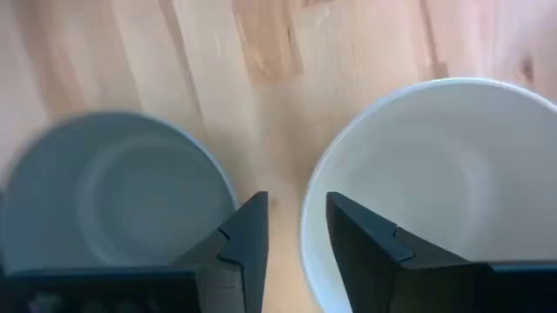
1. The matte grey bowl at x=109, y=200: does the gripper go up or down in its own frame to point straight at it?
down
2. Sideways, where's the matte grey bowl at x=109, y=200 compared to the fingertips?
left 15.2 centimetres
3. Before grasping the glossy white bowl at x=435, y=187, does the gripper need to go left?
no
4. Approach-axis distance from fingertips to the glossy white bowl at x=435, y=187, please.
about 10.8 centimetres
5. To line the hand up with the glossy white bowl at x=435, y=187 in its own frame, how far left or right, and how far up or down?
right 11.6 centimetres, down 4.8 centimetres
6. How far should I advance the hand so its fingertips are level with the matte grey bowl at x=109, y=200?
about 11.1 centimetres
